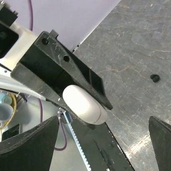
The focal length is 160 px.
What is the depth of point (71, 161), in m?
0.526
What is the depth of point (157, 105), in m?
0.433
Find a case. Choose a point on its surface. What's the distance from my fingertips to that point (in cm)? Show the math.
Where the fingertips would meet: pixel (103, 120), depth: about 14.9 cm
Case: pixel (82, 105), depth: about 16.0 cm
Ahead = object depth - fingertip depth = 16.0 - 14.9 = 1.1 cm
Right of the fingertips: about -2.1 cm
Down from the fingertips: about -1.4 cm
Total distance = sqrt(ahead^2 + right^2 + down^2) = sqrt(1.1^2 + (-2.1)^2 + (-1.4)^2) = 2.8 cm
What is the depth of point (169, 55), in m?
0.459
